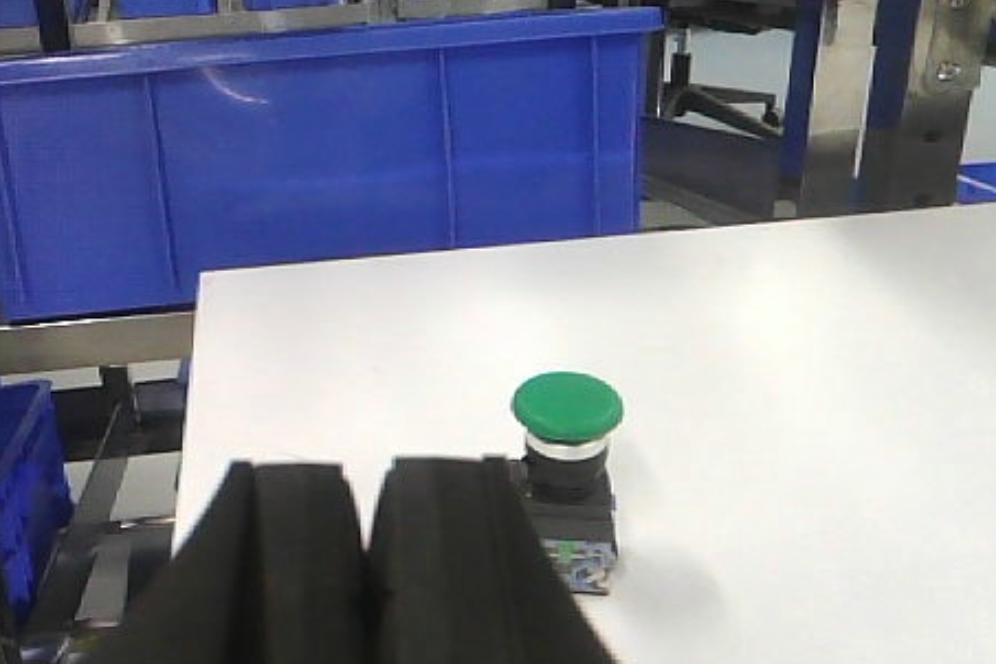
how wide would u say the green button is
I need it in m. Digits only.
0.036
Can you tell how far the green button is from the camera? I need it in m. Digits only.
0.366
